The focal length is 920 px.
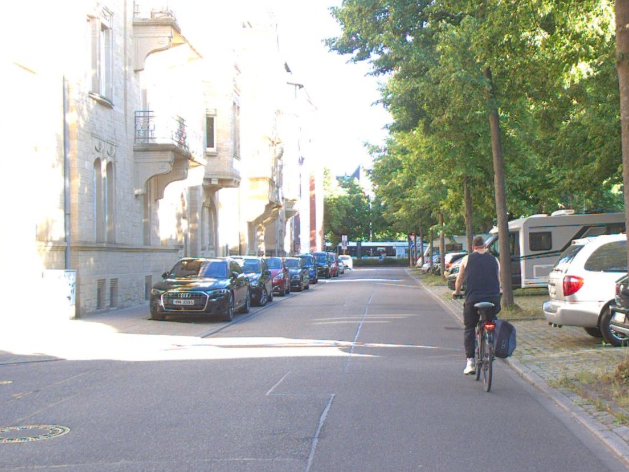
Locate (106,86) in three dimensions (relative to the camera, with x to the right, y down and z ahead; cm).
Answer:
(-565, -390, 2597)

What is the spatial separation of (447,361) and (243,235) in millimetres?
35708

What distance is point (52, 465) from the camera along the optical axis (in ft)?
22.5

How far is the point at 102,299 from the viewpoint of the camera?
24.6 metres

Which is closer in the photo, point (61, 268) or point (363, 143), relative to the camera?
point (61, 268)

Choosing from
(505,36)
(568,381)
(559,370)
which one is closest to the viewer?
(568,381)

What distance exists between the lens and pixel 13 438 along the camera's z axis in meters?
8.15

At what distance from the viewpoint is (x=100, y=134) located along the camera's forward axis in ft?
80.1

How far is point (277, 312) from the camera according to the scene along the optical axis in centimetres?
2510

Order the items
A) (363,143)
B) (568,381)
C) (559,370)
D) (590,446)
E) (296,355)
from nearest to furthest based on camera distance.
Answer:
(590,446)
(568,381)
(559,370)
(296,355)
(363,143)

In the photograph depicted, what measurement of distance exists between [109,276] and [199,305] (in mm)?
3978

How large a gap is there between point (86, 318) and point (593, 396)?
1534 centimetres

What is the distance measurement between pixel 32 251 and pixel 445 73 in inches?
378

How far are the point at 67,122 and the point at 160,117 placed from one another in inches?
322

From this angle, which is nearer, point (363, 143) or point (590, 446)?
point (590, 446)

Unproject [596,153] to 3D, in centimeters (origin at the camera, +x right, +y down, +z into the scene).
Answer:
(812, -229, 2598)

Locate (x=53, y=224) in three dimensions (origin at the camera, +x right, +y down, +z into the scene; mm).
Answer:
(-5967, -246, 21921)

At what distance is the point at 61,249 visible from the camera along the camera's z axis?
880 inches

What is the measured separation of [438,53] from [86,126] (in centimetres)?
904

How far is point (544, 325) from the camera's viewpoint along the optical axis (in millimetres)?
18274

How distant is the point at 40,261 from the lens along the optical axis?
2106 centimetres

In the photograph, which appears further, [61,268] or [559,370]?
[61,268]

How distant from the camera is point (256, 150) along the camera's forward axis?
52.0 meters
